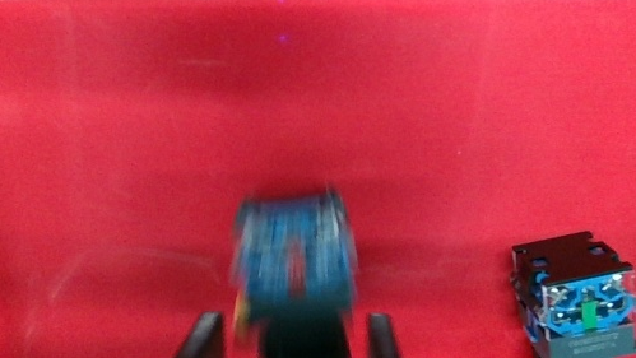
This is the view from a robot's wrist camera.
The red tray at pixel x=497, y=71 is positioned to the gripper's right.
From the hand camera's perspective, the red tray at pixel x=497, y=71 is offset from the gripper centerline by 90 millimetres up.
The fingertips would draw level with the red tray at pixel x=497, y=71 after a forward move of 20 millimetres.
